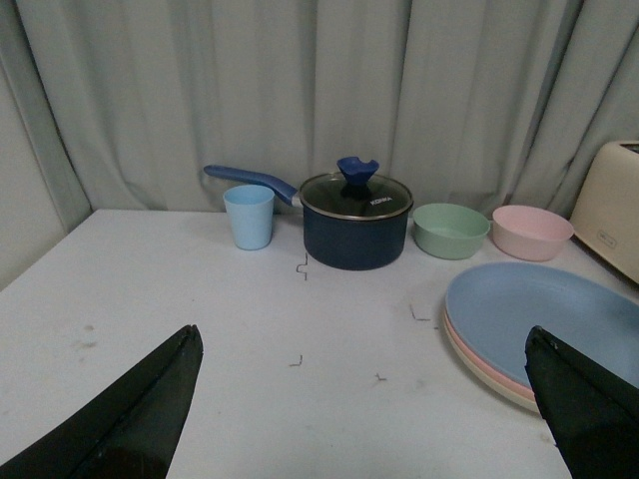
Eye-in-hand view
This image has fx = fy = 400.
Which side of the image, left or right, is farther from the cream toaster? left
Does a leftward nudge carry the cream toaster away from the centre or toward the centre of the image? toward the centre
